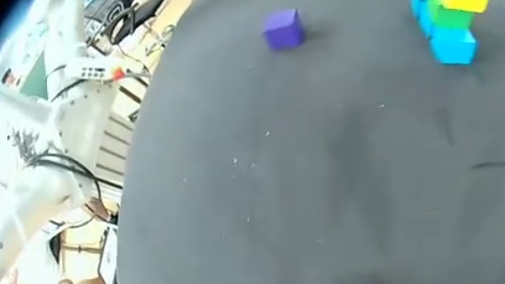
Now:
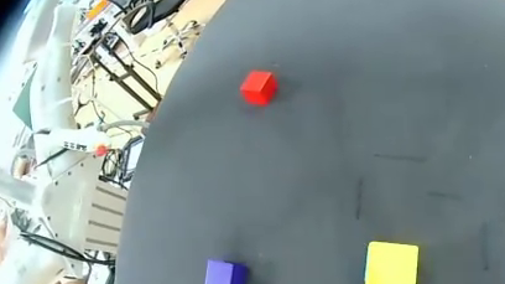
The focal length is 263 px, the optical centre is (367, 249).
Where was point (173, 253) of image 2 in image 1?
[218, 52]
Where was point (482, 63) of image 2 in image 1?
out of view
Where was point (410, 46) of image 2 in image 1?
out of view
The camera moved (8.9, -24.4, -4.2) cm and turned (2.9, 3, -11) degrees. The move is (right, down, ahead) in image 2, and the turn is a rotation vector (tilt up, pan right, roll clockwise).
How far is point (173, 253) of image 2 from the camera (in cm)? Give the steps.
Match in image 1: (218, 52)
Lens distortion: too large to triangulate
Depth by eye ≈ 24.1 cm
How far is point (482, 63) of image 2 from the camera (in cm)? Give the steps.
Match in image 1: out of view, so can't triangulate
Depth by eye ≈ 27.3 cm
